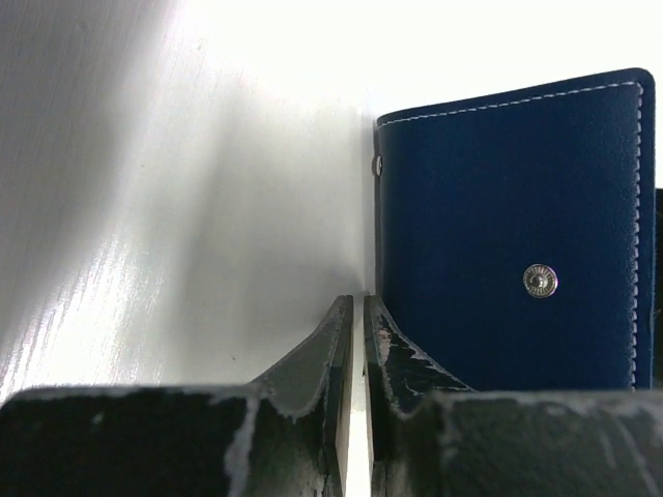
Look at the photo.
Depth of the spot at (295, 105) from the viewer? 14.8 centimetres.
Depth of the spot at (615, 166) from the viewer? 10.0 centimetres.
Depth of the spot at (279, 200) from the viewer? 14.6 centimetres.
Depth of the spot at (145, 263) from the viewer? 13.2 centimetres.
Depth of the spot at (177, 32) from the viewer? 13.5 centimetres.
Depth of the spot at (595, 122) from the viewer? 10.2 centimetres.
